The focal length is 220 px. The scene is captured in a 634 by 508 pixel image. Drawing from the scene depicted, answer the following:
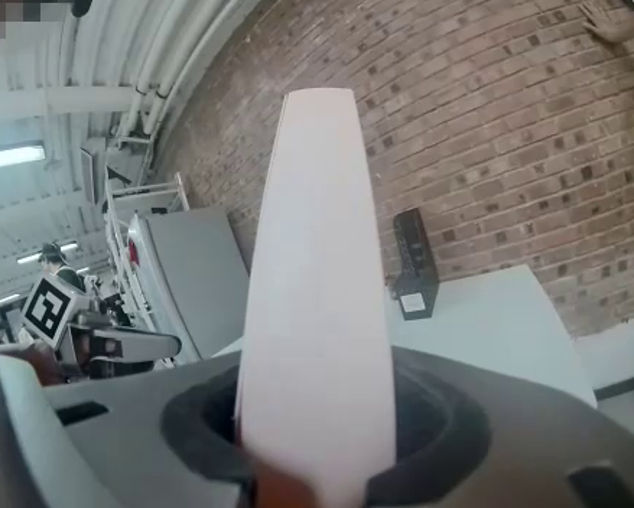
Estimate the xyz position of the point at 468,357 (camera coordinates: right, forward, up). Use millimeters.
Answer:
(318, 385, -225)

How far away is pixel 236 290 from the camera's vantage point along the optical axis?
1292 mm

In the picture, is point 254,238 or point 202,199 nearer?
point 254,238

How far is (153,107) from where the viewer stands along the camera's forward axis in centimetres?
126.0

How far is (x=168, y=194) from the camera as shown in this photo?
1.584 m

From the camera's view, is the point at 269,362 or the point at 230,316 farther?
the point at 230,316

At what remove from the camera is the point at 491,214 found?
23.92 inches

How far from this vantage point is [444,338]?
48.0 centimetres

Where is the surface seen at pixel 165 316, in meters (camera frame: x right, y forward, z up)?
(-0.814, 1.034, -0.345)

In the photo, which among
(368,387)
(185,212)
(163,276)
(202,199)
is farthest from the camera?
(202,199)

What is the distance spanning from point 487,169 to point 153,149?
9.410ft

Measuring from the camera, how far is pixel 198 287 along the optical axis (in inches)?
43.94

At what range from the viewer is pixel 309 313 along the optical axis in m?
0.073

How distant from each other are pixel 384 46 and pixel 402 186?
561 mm

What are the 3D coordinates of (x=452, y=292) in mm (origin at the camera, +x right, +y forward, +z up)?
(460, 666, -136)

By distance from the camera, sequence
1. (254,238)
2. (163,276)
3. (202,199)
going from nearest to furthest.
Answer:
(163,276) → (254,238) → (202,199)

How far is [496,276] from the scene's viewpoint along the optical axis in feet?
2.002

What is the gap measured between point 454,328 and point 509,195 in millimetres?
477

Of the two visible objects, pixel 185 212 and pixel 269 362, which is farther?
pixel 185 212

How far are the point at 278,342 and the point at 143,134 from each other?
2.385m

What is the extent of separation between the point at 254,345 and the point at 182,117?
7.181ft

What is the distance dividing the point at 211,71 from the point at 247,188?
3.101 ft

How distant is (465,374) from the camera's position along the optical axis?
59 millimetres
